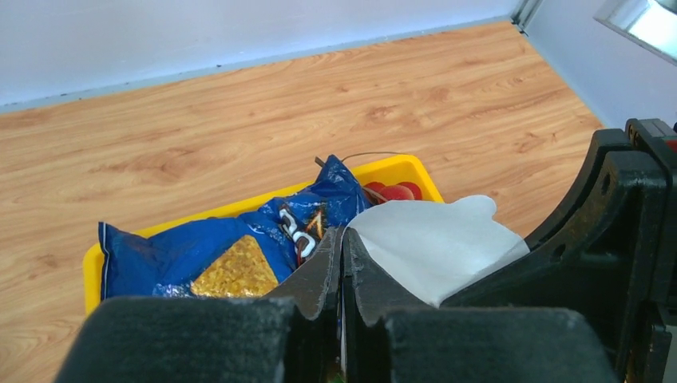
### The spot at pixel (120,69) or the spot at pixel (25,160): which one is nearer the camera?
the spot at pixel (25,160)

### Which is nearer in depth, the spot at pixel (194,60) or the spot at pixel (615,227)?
the spot at pixel (615,227)

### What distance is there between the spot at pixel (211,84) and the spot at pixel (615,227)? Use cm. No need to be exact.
approximately 54 centimeters

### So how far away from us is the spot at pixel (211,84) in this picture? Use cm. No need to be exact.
approximately 53 centimeters

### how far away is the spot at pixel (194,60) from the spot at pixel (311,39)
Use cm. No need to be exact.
approximately 20 centimeters

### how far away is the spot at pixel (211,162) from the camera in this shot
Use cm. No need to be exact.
approximately 46 centimeters

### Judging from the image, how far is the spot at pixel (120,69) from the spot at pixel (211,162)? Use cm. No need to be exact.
approximately 22 centimeters

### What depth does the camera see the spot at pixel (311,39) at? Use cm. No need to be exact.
approximately 59 centimeters

